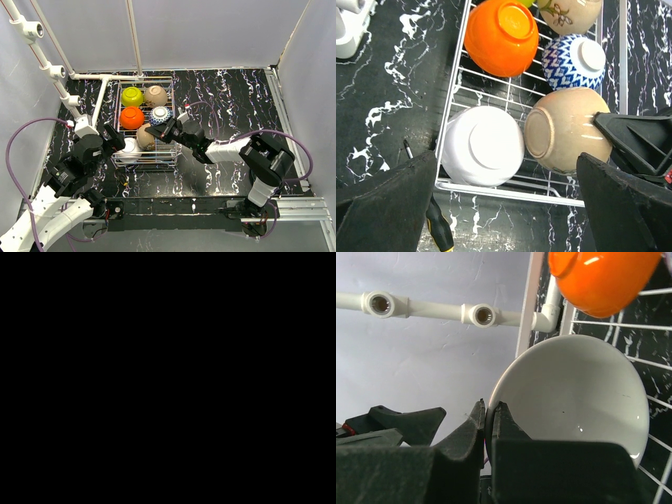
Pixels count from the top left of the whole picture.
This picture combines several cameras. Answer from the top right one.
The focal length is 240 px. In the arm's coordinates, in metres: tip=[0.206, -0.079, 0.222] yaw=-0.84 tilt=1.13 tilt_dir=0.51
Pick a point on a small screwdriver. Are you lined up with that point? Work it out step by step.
Small screwdriver: pixel (440, 224)
Going straight down, the gripper lands at: (458, 165)
Offset right in the image ≈ -0.007 m
Offset up in the image ≈ -0.073 m
Image right, in the arm's axes = (cos(yaw), sin(yaw)) = (cos(-0.84), sin(-0.84)) = (0.667, -0.745)
Image up, in the arm's axes = (-sin(yaw), cos(yaw)) = (0.745, 0.667)
Move = offset right × image right + offset up × image up = -0.007 × (0.667, -0.745) + (-0.073) × (0.745, 0.667) = (-0.059, -0.043) m
Goal = tip + move = (0.206, -0.079) + (-0.059, -0.043) = (0.147, -0.122) m
Distance to move = √((-0.059)² + (-0.043)²) = 0.073 m
Lined up (within 0.02 m)? 0.073 ≥ 0.02, so no
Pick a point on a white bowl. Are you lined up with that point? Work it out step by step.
White bowl: pixel (482, 145)
Going straight down, the gripper lands at: (458, 165)
Offset right in the image ≈ 0.023 m
Offset up in the image ≈ 0.021 m
Image right, in the arm's axes = (cos(yaw), sin(yaw)) = (cos(-0.84), sin(-0.84)) = (0.667, -0.745)
Image up, in the arm's axes = (-sin(yaw), cos(yaw)) = (0.745, 0.667)
Move = offset right × image right + offset up × image up = 0.023 × (0.667, -0.745) + 0.021 × (0.745, 0.667) = (0.031, -0.003) m
Goal = tip + move = (0.206, -0.079) + (0.031, -0.003) = (0.237, -0.082) m
Distance to move = √(0.031² + (-0.003)²) = 0.031 m
Lined up (within 0.02 m)? 0.031 ≥ 0.02, so no
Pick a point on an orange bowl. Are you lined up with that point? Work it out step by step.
Orange bowl: pixel (500, 34)
Going straight down, the gripper lands at: (458, 165)
Offset right in the image ≈ 0.044 m
Offset up in the image ≈ 0.166 m
Image right, in the arm's axes = (cos(yaw), sin(yaw)) = (cos(-0.84), sin(-0.84)) = (0.667, -0.745)
Image up, in the arm's axes = (-sin(yaw), cos(yaw)) = (0.745, 0.667)
Move = offset right × image right + offset up × image up = 0.044 × (0.667, -0.745) + 0.166 × (0.745, 0.667) = (0.153, 0.078) m
Goal = tip + move = (0.206, -0.079) + (0.153, 0.078) = (0.359, -0.001) m
Distance to move = √(0.153² + 0.078²) = 0.172 m
Lined up (within 0.02 m)? 0.172 ≥ 0.02, so no
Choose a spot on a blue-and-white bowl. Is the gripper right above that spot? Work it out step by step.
Blue-and-white bowl: pixel (574, 61)
Going straight down, the gripper lands at: (458, 165)
Offset right in the image ≈ 0.164 m
Offset up in the image ≈ 0.156 m
Image right, in the arm's axes = (cos(yaw), sin(yaw)) = (cos(-0.84), sin(-0.84)) = (0.667, -0.745)
Image up, in the arm's axes = (-sin(yaw), cos(yaw)) = (0.745, 0.667)
Move = offset right × image right + offset up × image up = 0.164 × (0.667, -0.745) + 0.156 × (0.745, 0.667) = (0.226, -0.018) m
Goal = tip + move = (0.206, -0.079) + (0.226, -0.018) = (0.432, -0.097) m
Distance to move = √(0.226² + (-0.018)²) = 0.227 m
Lined up (within 0.02 m)? 0.227 ≥ 0.02, so no
